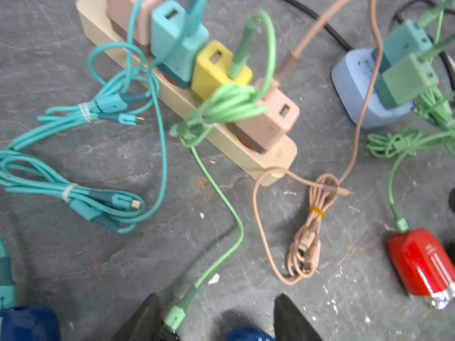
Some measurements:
the yellow adapter at pixel (212, 70) fingertip range = 13.8 centimetres
